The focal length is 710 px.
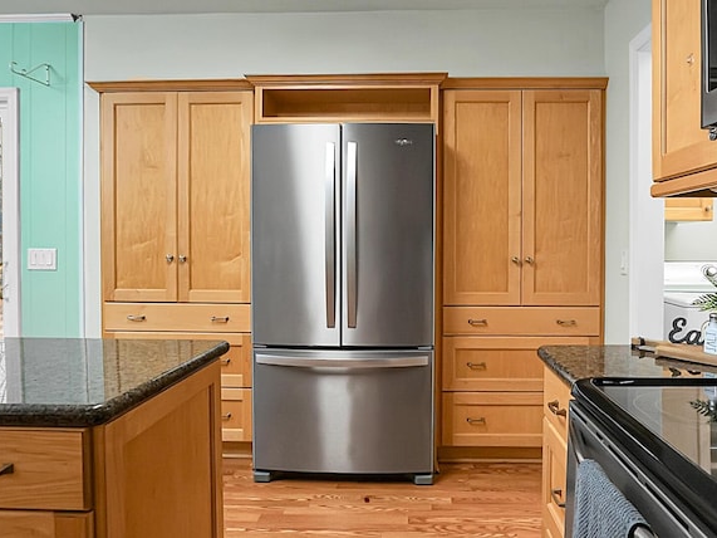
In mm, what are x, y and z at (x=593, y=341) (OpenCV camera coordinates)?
(1230, 378, 3687)

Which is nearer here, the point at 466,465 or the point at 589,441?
the point at 589,441

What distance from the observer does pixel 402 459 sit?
136 inches

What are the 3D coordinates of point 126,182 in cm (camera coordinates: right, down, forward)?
(-125, -46, 382)

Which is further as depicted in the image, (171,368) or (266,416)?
(266,416)

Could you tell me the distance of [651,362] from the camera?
1.96 meters

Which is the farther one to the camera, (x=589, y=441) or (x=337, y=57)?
(x=337, y=57)

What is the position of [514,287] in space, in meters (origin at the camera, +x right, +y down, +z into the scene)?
(0.82, 0.10, 3.70)

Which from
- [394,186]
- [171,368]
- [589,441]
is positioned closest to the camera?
[589,441]

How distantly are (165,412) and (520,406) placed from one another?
240cm

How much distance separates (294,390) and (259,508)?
0.57 metres

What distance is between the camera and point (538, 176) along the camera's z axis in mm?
3704

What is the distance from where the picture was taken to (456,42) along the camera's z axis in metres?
3.87

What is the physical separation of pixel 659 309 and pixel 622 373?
64.0 inches

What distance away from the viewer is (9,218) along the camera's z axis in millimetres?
4078

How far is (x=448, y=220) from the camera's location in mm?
3726

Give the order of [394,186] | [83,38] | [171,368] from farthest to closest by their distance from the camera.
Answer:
[83,38] → [394,186] → [171,368]

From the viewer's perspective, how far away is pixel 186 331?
3.78 meters

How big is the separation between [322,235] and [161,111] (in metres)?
1.18

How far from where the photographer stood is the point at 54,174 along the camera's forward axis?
4043 mm

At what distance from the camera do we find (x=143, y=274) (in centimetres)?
381

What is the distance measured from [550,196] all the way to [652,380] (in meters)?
2.20

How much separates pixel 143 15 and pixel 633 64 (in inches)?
103
